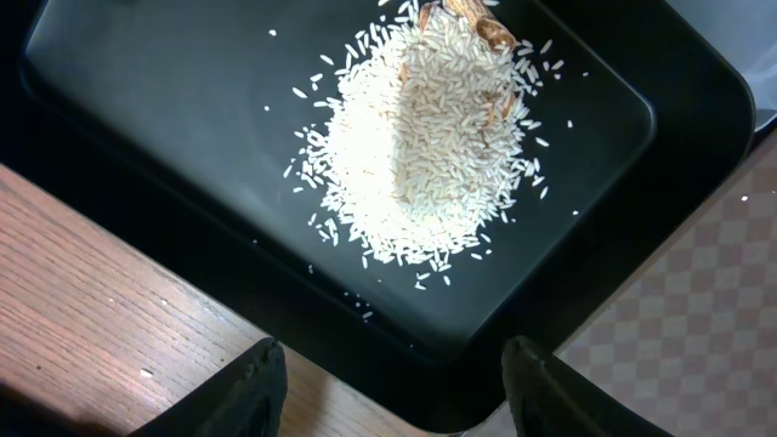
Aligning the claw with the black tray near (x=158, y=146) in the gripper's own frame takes 11 centimeters left and 2 centimeters up.
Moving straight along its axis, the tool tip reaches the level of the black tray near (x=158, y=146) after 11 centimeters.
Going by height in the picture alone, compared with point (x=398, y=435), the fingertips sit higher.
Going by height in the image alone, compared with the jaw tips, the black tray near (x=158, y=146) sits higher.
